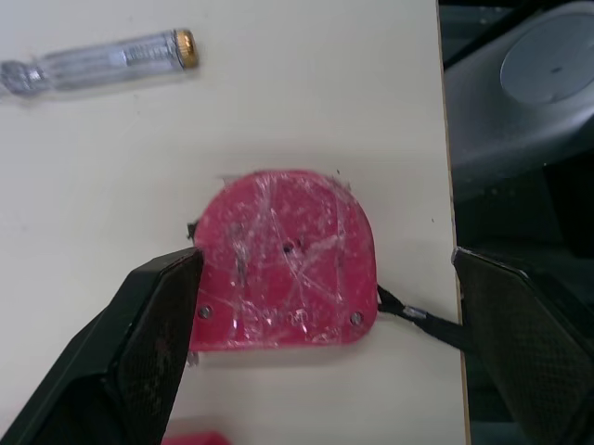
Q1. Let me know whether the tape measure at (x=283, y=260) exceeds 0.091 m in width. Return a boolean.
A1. False

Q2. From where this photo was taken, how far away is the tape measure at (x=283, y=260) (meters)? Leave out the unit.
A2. 0.101

